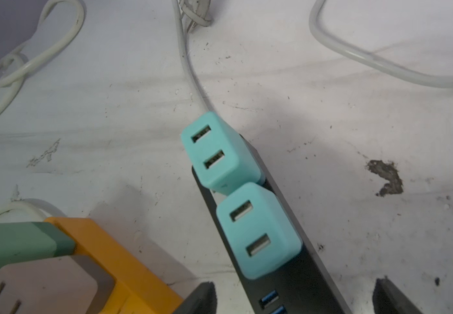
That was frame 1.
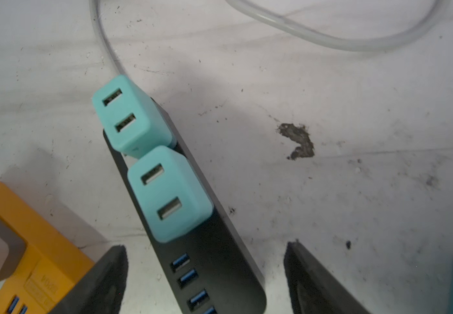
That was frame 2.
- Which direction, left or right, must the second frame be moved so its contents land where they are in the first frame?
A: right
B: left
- A
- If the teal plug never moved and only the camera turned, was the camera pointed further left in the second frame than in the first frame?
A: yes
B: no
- B
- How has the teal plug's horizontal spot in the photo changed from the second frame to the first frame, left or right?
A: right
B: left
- A
